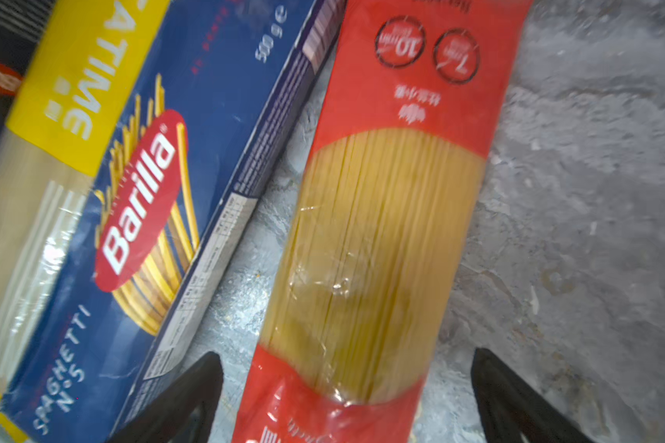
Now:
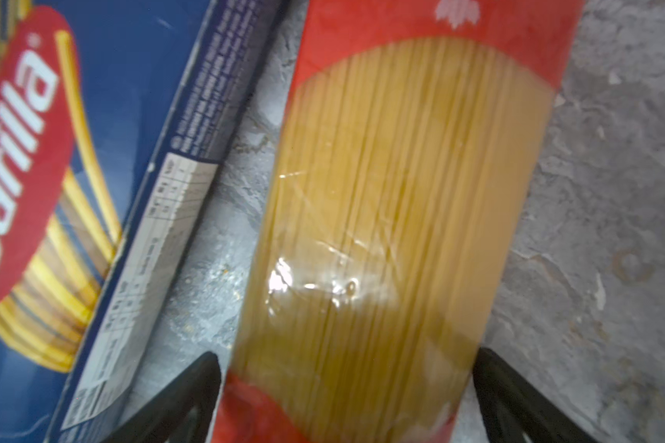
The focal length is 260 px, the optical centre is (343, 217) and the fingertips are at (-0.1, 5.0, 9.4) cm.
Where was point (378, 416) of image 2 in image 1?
[362, 373]
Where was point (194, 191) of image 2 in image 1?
[242, 217]
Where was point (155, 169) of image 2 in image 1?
[223, 203]
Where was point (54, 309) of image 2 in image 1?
[154, 290]
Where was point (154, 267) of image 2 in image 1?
[213, 267]
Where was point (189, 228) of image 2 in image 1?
[236, 242]
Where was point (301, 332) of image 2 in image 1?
[311, 314]
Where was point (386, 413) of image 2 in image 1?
[368, 371]
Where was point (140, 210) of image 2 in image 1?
[211, 228]
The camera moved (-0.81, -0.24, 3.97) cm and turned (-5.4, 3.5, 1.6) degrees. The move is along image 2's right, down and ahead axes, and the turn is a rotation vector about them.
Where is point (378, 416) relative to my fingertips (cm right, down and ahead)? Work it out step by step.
In image 1: (362, 373)
Lens distortion: small
Corrected for the turn = (362, 373) rotated by (5.4, -3.5, -1.6) degrees = (349, 341)
Shift in y = 341 - 416 = -75 px
Pixels from centre = 341 - 217 = 124 px
Depth = (focal length × move down - pixels from centre × move ahead) / shift = (260 × (-0.24) - 124 × 3.97) / (-75) = (-62.4 - 492.28) / (-75) = -554.68 / (-75) = 7.4 cm
Right of the camera ≈ 1.0 cm
Down from the camera ≈ 5.3 cm
Offset = (right, down, depth) - fingertips = (1.0, 5.3, 7.4) - (-0.1, 5.0, 9.4) = (1.1, 0.3, -2.0) cm
Would closing now pinch that exact spot? yes
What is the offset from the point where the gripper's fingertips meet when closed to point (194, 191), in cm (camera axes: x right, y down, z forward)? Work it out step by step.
In image 1: (242, 217)
Lens distortion: small
Corrected for the turn = (242, 217) rotated by (5.4, -3.5, -1.6) degrees = (222, 195)
Shift in x = 222 - 194 = 28 px
Pixels from centre = 222 - 343 = -121 px
Depth = (focal length × move right - pixels from centre × move ahead) / shift = (260 × (-0.81) - (-121) × 3.97) / 28 = (-210.6 - (-480.37)) / 28 = 269.77 / 28 = 9.6 cm
Right of the camera = (x - centre x) × depth / focal length = (194 - 343) × 9.6 / 260 = -5.5 cm
Down from the camera = (y - centre y) × depth / focal length = (191 - 217) × 9.6 / 260 = -1.0 cm
Offset = (right, down, depth) - fingertips = (-5.5, -1.0, 9.6) - (-0.1, 5.0, 9.4) = (-5.4, -6.0, 0.2) cm
Would closing now pinch that exact spot? no
